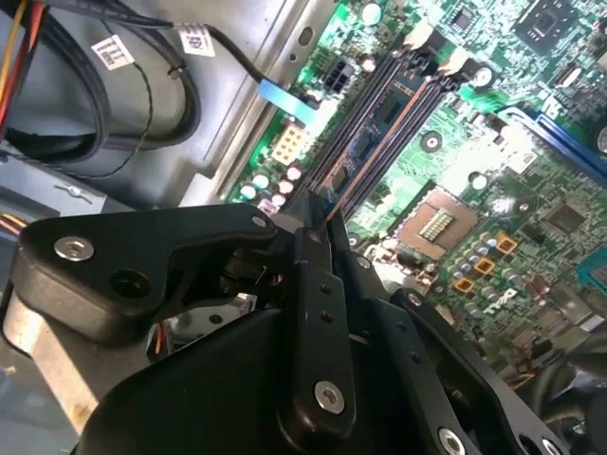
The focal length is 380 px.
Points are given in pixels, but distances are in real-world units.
Straight-line distance, pixel x=282, y=41 to pixel x=228, y=78: 0.03 m.
Pixel x=282, y=41 appears at a camera distance of 0.19 m.
Between pixel x=413, y=210 and pixel x=35, y=173, the greater distance from the camera belongs to pixel x=413, y=210.
Between pixel x=287, y=355 and pixel x=311, y=65, the distance is 0.15 m.
Out of pixel x=228, y=78 and pixel x=464, y=278, closest to the camera is pixel x=228, y=78.
A straight line from pixel x=35, y=173 to pixel x=413, y=210 would be 0.19 m long.
Of pixel x=287, y=355 and pixel x=311, y=65, the one farther from the camera is pixel x=311, y=65.
